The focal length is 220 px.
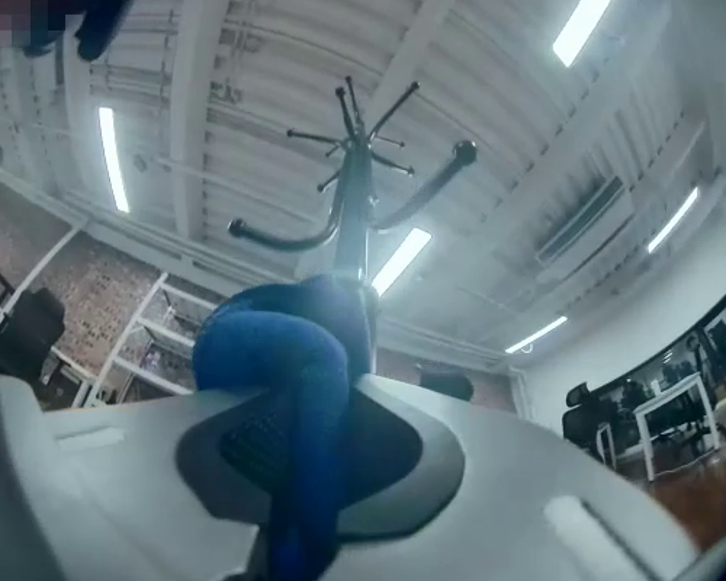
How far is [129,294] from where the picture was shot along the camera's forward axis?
5.977 ft

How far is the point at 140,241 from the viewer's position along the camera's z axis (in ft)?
7.015

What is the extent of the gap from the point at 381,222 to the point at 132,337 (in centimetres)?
301.8

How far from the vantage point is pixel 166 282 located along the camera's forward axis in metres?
2.202

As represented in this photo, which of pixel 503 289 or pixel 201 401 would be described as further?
pixel 503 289

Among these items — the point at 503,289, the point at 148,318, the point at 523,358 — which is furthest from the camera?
the point at 523,358

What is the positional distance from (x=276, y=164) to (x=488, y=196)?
223.4 cm

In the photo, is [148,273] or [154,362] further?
[148,273]

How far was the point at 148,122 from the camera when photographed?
49.51 inches

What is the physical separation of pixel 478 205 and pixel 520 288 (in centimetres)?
150.9

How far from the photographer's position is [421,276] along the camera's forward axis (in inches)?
91.80

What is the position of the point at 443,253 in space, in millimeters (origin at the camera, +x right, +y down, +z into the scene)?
(1027, -452, 2738)

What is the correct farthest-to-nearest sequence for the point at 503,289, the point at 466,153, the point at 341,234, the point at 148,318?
the point at 503,289
the point at 148,318
the point at 341,234
the point at 466,153

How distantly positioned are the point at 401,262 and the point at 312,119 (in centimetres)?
153.1

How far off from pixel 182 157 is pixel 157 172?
83.9cm

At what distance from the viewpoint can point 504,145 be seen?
5.513 feet

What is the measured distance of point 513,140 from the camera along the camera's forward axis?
63.88 inches

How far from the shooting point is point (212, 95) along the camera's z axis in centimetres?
124.0

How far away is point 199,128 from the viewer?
1.383m

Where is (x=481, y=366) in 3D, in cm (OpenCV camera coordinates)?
(248.3, 160.7, 438.7)

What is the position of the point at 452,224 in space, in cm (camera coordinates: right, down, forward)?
(103.2, -72.9, 240.1)

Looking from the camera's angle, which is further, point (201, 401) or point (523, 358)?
point (523, 358)

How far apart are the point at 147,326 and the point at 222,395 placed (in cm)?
232.0
